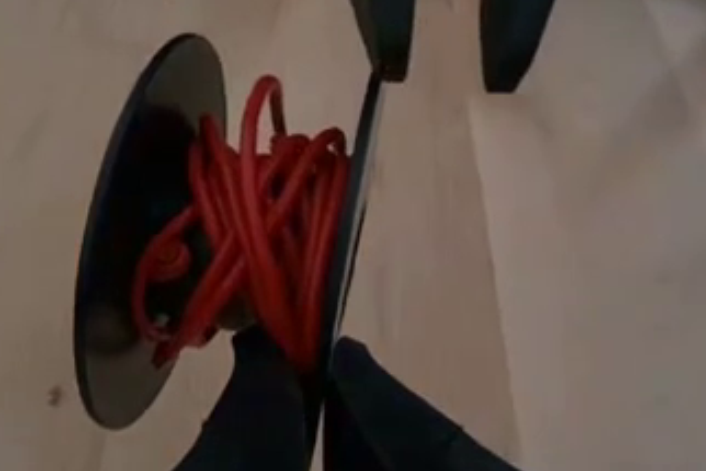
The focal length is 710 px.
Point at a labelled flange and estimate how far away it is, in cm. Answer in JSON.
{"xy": [178, 90], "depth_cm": 11.4}
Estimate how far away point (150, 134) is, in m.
0.109
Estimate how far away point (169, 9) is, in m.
0.303
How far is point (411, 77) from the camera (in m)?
0.316
